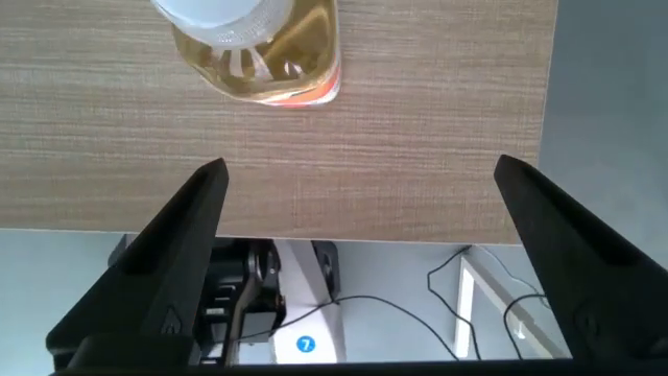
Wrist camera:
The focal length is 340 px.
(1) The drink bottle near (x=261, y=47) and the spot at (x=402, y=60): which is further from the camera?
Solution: spot at (x=402, y=60)
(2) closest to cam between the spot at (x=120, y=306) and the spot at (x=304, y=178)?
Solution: spot at (x=120, y=306)
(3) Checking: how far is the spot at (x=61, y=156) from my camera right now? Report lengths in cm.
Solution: 27
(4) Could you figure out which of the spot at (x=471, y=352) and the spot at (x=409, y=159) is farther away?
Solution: spot at (x=471, y=352)
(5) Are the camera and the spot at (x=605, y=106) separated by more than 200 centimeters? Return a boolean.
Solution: false
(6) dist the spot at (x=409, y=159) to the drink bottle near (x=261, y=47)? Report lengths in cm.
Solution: 18
